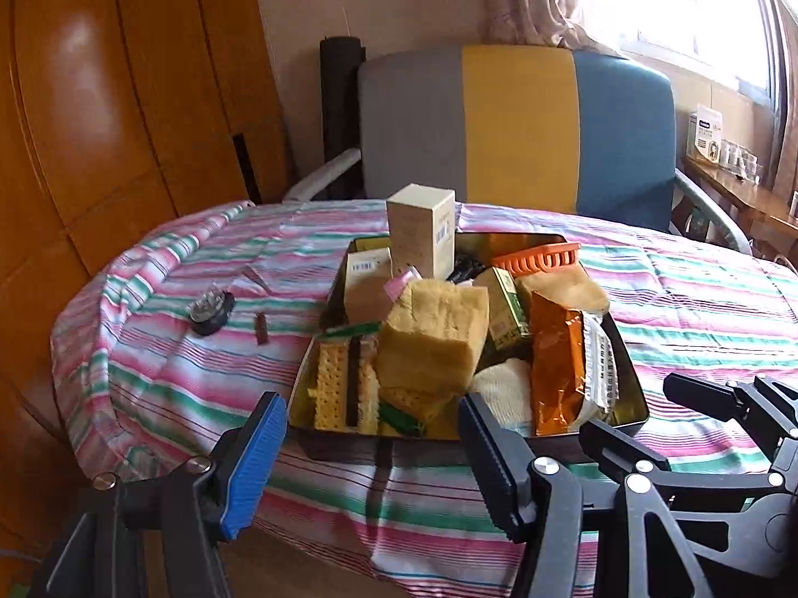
> To line the orange packet at (558, 328) up vertically with the yellow sponge block at (431, 338) in the picture, must the orange packet at (558, 328) slide to the right?
no
> Suppose the arm on whichever side of the frame is closer handles the orange packet at (558, 328). Is that the left-side arm?
no
